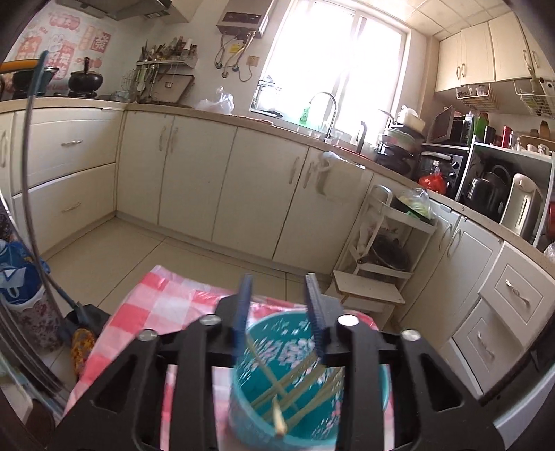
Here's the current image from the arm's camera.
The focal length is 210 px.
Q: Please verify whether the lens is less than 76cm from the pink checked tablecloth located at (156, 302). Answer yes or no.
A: yes
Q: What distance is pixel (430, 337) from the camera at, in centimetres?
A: It's about 69.7cm away.
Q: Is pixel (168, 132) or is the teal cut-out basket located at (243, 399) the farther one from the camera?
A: Pixel (168, 132) is the farther one.
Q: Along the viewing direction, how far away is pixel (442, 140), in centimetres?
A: That's 105.7cm.
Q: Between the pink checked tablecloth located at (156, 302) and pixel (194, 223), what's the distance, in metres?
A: Around 0.924m.
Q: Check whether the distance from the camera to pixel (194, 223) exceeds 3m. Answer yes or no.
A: no
